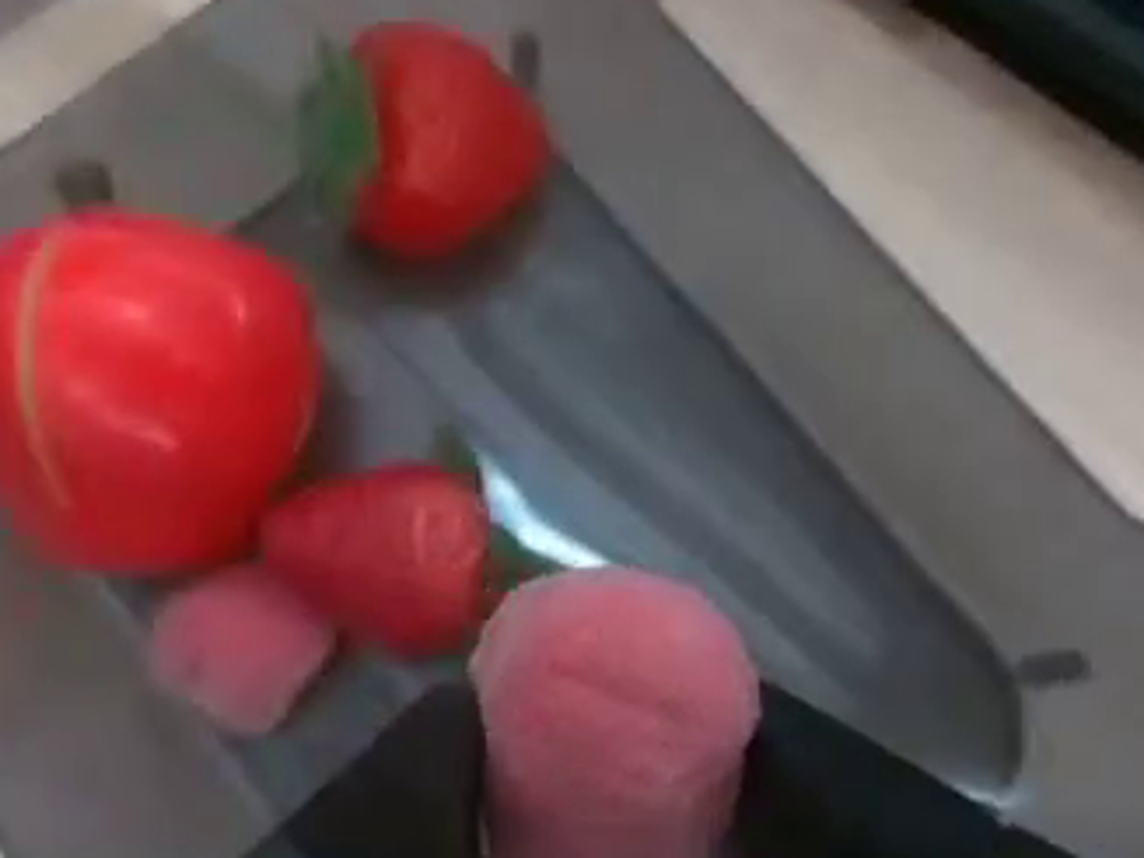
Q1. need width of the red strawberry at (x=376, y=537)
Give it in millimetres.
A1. ~37 millimetres

